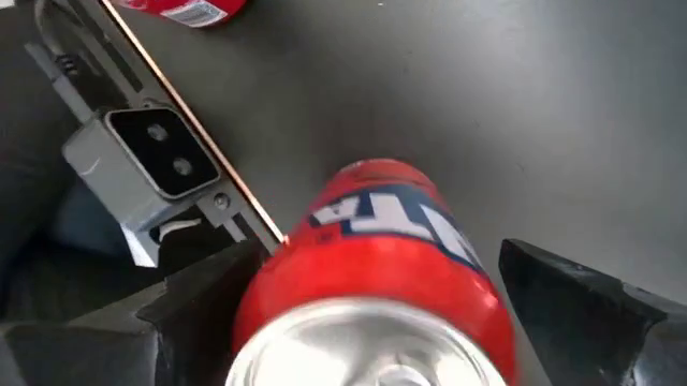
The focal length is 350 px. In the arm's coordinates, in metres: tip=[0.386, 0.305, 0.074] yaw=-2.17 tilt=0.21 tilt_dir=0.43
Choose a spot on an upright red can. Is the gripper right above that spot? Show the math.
Upright red can: at (369, 290)
Going straight down, the gripper lands at: (395, 195)
Offset right in the image ≈ 0.002 m
Offset up in the image ≈ 0.017 m, after correcting for the viewing angle (in raw pixels, the point is below the landing spot)
Image right, in the arm's axes = (cos(yaw), sin(yaw)) = (cos(-2.17), sin(-2.17)) = (-0.564, -0.826)
Image up, in the arm's axes = (-sin(yaw), cos(yaw)) = (0.826, -0.564)
Move = offset right × image right + offset up × image up = 0.002 × (-0.564, -0.826) + 0.017 × (0.826, -0.564) = (0.013, -0.011) m
Target = tip + move = (0.386, 0.305) + (0.013, -0.011) = (0.399, 0.294) m
Distance to move = √(0.013² + (-0.011)²) = 0.017 m
Lined up (within 0.02 m)? 0.017 < 0.02, so yes
